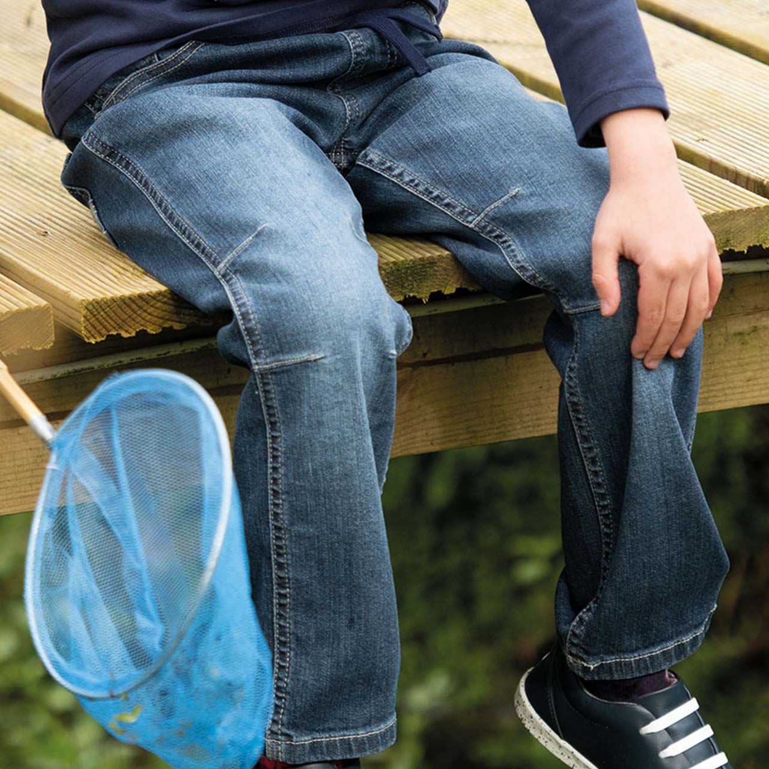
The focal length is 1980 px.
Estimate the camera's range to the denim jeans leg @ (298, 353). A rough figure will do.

about 1.2 m

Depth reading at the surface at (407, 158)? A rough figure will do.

about 1.4 m

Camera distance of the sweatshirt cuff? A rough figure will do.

about 1.3 m

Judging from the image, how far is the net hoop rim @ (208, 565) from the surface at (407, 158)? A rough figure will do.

about 0.4 m

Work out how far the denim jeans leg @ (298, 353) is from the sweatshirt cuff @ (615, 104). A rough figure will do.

about 0.3 m

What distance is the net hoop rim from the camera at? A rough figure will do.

about 1.1 m

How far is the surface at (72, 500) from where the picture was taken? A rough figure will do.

about 1.2 m

